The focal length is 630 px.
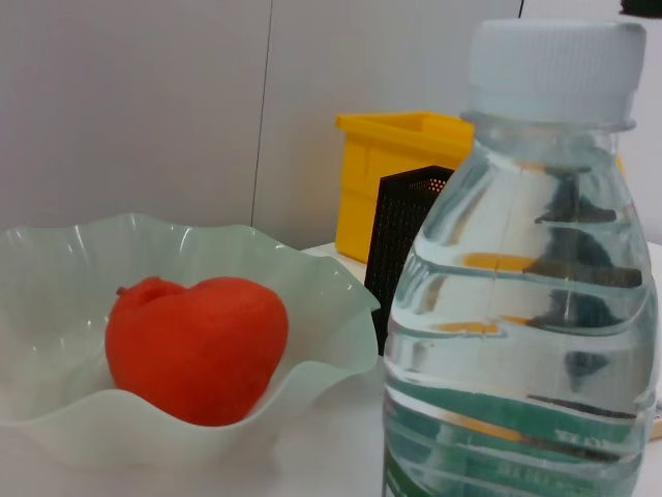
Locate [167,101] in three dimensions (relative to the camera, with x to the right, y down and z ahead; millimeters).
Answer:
(-112, -107, 454)

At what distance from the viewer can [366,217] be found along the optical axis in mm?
520

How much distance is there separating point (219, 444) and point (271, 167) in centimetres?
34.9

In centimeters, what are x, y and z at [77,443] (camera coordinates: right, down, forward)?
(-8.9, 7.0, 23.0)

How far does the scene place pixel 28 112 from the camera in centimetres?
38.6

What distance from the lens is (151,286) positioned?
30.9 cm

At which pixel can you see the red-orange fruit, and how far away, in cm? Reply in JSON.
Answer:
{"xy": [198, 347], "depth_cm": 26.1}

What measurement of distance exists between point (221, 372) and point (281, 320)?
0.046 m

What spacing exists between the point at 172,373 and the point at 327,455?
3.34 inches

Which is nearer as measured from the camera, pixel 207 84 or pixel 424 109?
pixel 207 84

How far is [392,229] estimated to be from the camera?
14.34 inches

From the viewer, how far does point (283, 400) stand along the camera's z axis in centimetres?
24.3

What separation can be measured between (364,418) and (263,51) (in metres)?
0.311

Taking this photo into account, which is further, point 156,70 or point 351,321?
point 156,70

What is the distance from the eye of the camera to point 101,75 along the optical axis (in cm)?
41.2

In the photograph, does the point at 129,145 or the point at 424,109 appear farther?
the point at 424,109

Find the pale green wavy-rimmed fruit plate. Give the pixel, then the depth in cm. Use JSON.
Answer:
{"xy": [62, 260], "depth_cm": 35.4}

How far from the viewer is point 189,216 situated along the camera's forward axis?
50.1 centimetres

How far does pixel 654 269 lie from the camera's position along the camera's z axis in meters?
0.632
